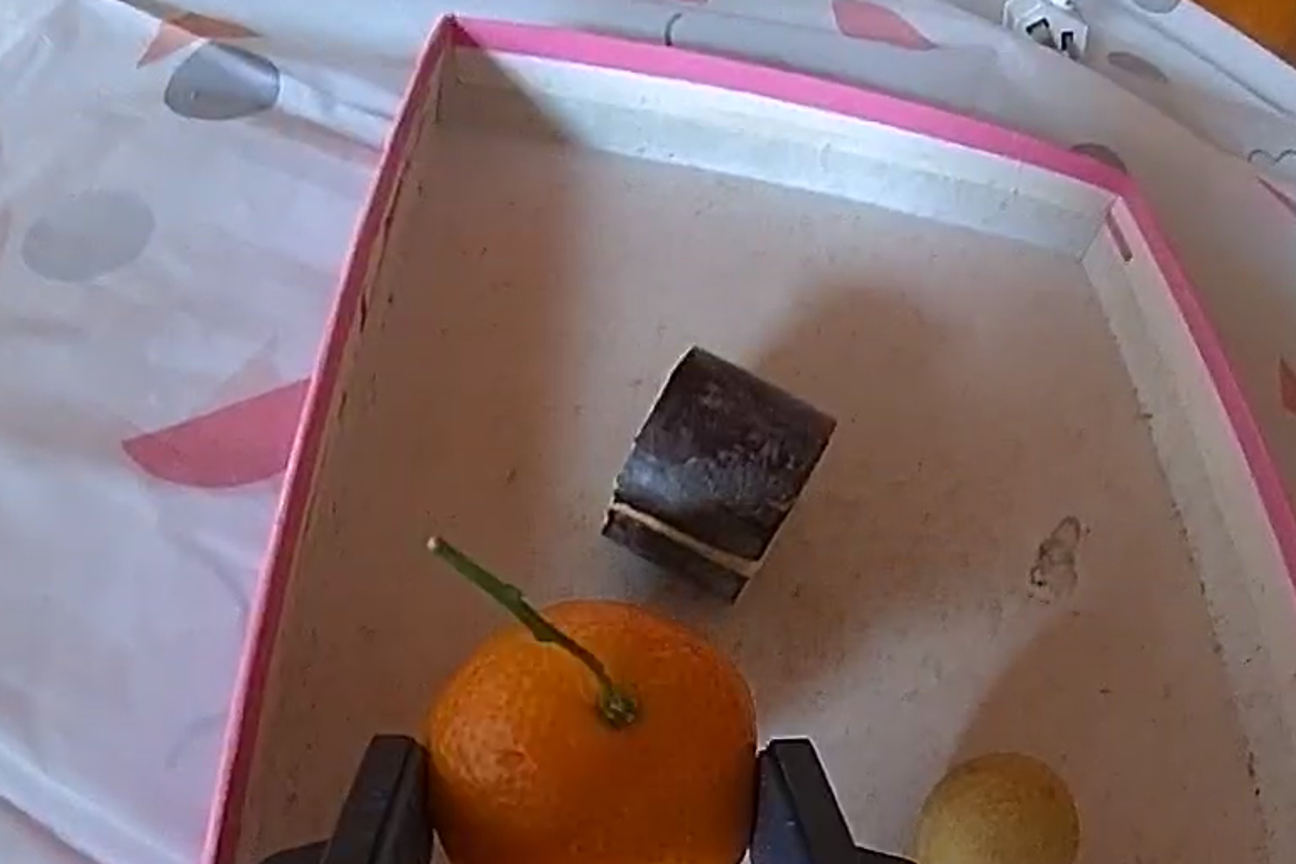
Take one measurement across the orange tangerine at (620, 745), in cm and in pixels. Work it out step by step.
Physical span ~ 3.9 cm
Endpoints: (418, 734), (755, 753)
Span in the image = sqrt((755 - 418)**2 + (753 - 734)**2) = 338 px
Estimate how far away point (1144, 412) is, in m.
0.228
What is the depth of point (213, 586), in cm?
16.1
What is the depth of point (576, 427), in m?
0.191
